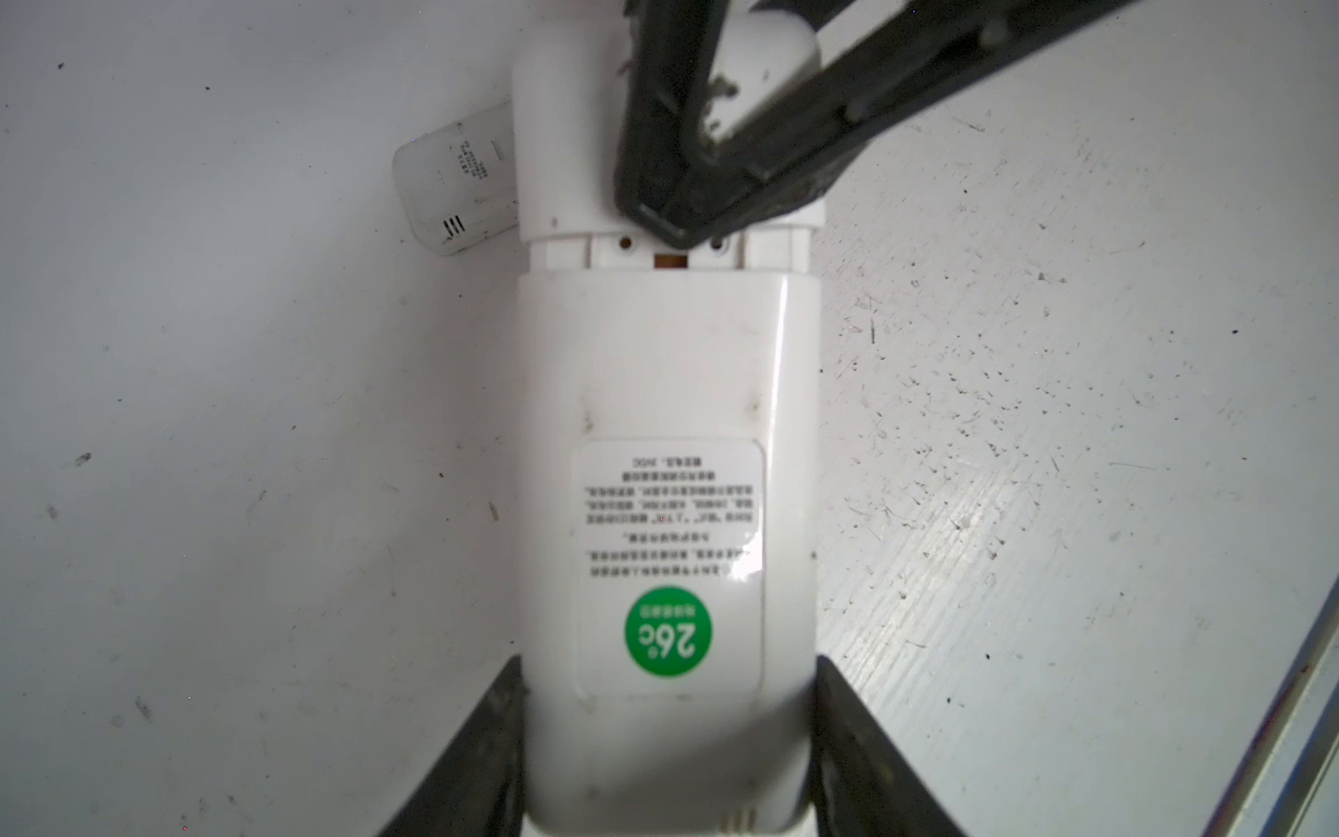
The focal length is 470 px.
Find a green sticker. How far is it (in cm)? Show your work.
Position in the image: (667, 617)
Opposite edges: (668, 586), (668, 676)
Apparent span = 676 - 586 = 90 px
Actual span ≈ 1.4 cm
Distance = focal length * actual span / apparent span = 470 * 1.4 / 90 = 7.3 cm
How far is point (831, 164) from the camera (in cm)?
7.1
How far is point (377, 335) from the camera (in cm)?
22.4
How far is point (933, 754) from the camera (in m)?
0.185
